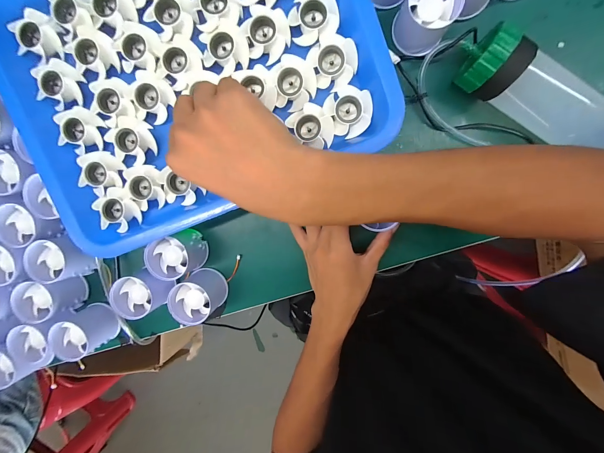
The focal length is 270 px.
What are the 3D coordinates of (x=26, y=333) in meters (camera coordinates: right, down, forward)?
(-0.350, 0.136, 0.343)

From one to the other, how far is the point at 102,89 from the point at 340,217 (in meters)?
0.256

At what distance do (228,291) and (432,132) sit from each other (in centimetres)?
32.0

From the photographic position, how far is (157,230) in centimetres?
28.1

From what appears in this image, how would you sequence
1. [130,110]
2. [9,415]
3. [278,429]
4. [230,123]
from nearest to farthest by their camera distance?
[230,123] → [130,110] → [278,429] → [9,415]

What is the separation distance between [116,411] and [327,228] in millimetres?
1414

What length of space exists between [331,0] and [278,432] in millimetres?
492

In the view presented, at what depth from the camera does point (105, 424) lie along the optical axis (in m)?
1.110

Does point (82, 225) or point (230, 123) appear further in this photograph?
point (82, 225)

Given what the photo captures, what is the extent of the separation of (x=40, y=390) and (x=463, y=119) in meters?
1.106

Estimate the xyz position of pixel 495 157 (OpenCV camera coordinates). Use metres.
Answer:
(0.127, -0.045, 0.177)

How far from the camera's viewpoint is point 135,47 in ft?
0.819

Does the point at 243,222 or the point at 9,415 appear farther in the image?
the point at 9,415

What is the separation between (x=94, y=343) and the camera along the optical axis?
1.137 feet

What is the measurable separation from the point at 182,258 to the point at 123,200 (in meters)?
0.088

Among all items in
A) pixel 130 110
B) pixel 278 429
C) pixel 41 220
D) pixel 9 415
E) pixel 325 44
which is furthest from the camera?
pixel 9 415

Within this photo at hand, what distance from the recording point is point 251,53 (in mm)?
245

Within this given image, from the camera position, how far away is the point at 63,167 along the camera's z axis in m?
0.260

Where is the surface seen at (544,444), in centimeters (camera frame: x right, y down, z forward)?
(15.5, 14.0, 17.3)

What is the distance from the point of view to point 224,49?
0.245 meters

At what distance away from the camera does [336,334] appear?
12.58 inches

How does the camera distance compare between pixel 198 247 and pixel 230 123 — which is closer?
pixel 230 123

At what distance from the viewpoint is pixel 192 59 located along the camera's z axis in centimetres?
24.5
